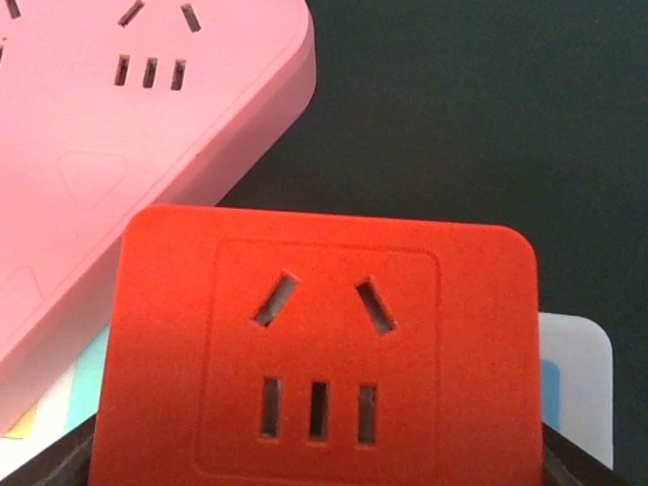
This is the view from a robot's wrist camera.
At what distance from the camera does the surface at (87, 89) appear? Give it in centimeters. 11.3 centimeters.
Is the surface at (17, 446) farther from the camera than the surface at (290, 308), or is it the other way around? The surface at (17, 446).
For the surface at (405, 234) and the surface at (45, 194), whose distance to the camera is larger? The surface at (45, 194).
